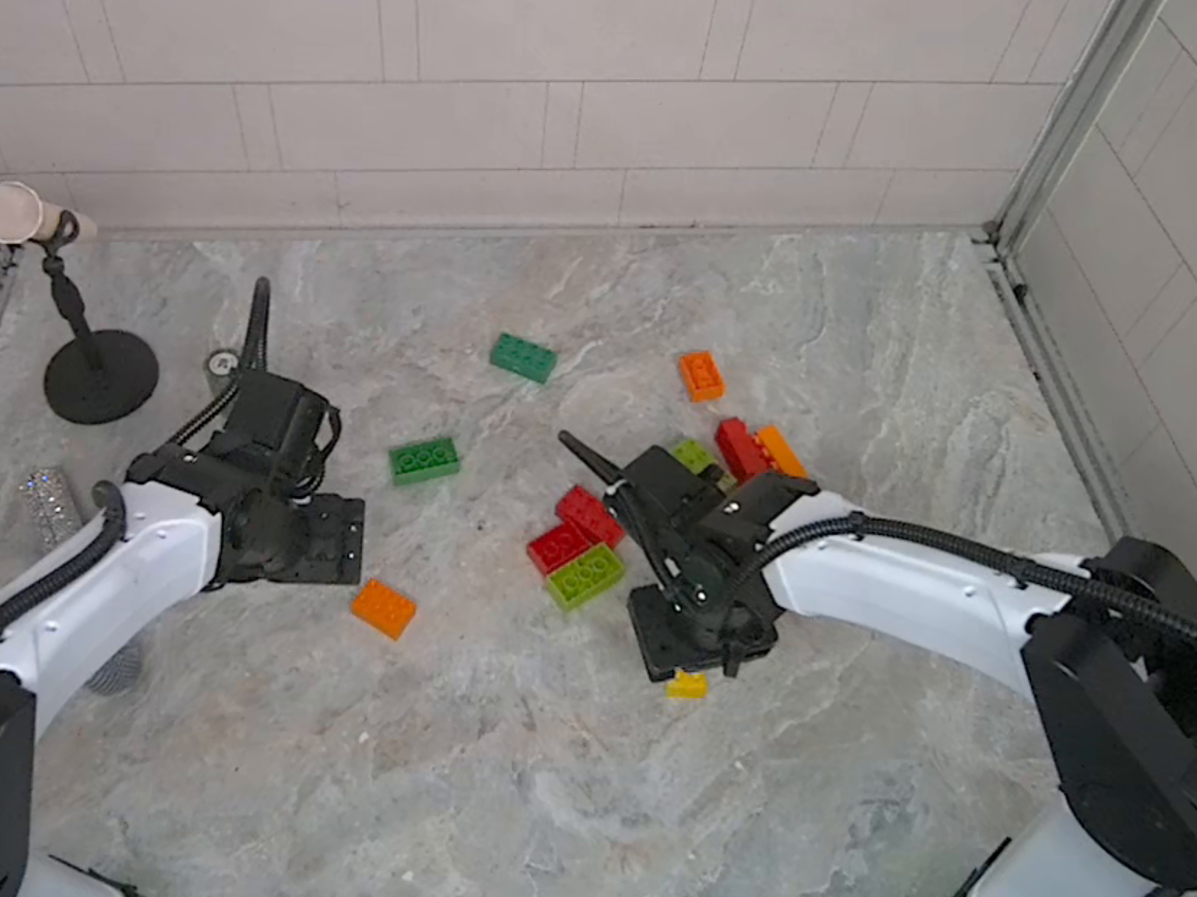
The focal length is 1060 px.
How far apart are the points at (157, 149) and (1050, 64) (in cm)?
93.1
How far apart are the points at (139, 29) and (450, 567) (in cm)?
60.3
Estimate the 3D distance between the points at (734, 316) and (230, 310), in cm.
54.5
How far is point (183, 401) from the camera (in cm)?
105.5
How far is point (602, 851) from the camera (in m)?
0.802
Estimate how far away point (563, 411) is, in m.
1.059
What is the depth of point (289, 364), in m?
1.092
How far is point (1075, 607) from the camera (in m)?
0.488
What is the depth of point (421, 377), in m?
1.091
